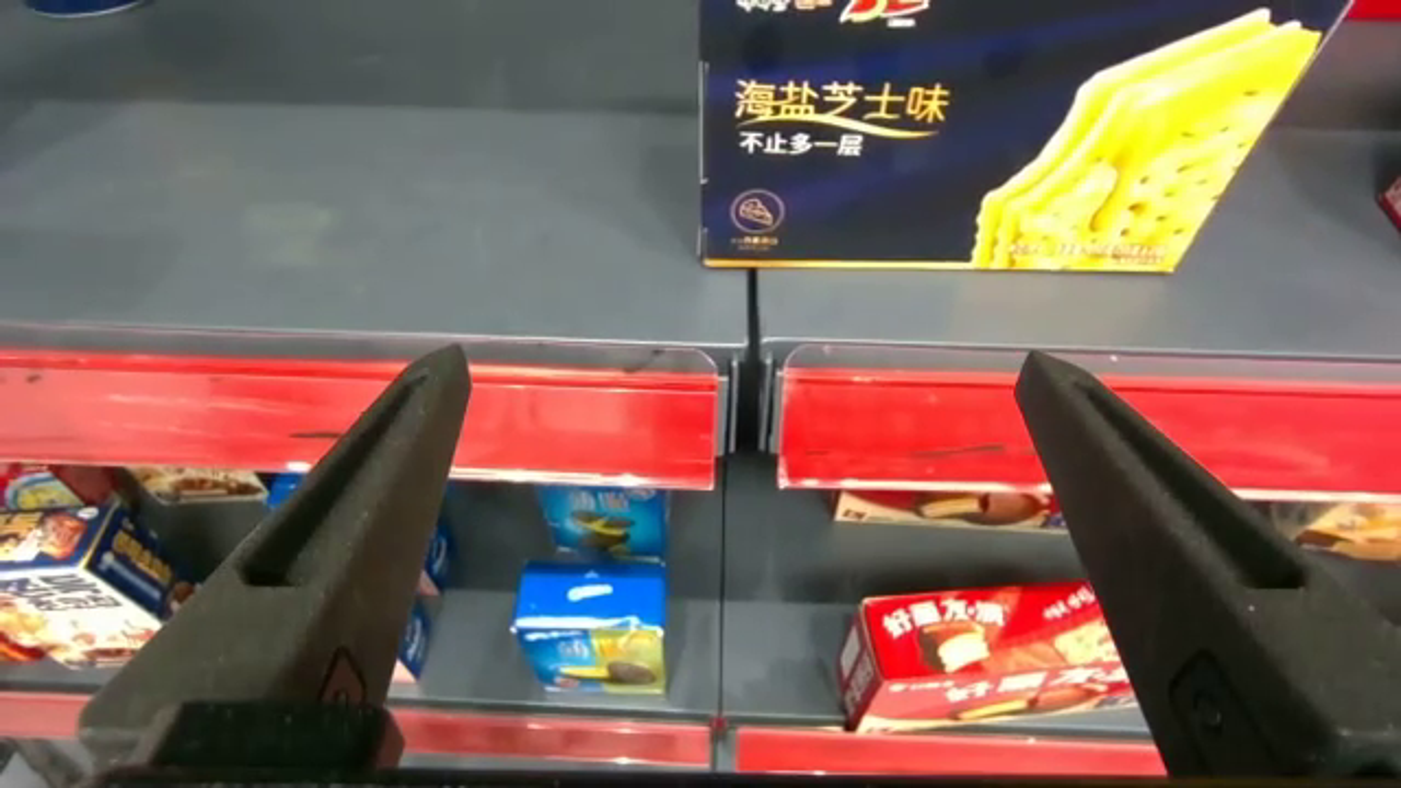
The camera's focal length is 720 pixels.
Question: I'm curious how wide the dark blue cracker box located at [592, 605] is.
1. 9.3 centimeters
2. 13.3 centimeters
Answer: 1. 9.3 centimeters

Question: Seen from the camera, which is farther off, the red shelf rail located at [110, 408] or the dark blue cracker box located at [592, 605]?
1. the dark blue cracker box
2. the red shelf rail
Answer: 1. the dark blue cracker box

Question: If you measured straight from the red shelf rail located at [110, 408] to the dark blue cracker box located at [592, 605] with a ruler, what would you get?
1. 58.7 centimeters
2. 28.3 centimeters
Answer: 2. 28.3 centimeters

